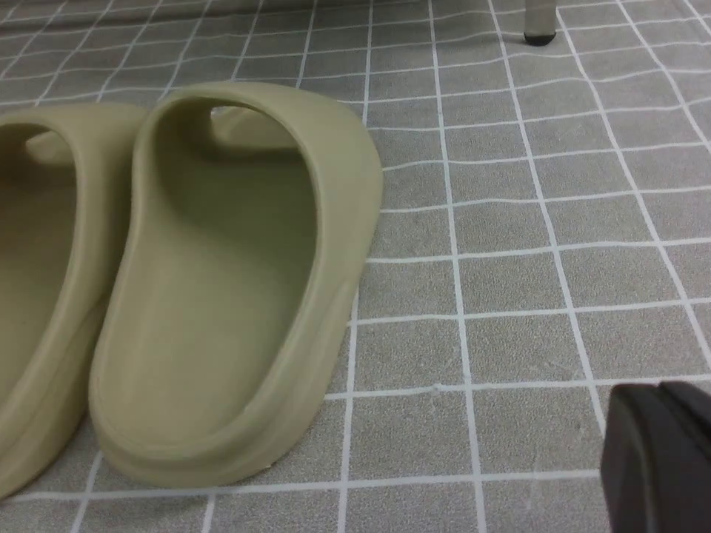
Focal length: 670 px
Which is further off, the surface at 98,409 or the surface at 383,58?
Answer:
The surface at 383,58 lies farther out.
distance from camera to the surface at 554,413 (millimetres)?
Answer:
Around 258 mm.
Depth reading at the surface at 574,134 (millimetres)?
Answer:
Looks like 391 mm.
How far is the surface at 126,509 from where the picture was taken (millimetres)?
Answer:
I'd estimate 260 mm.
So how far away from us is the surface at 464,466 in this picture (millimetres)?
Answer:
Estimated at 248 mm.
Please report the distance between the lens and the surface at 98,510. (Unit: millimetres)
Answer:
Approximately 262 mm.
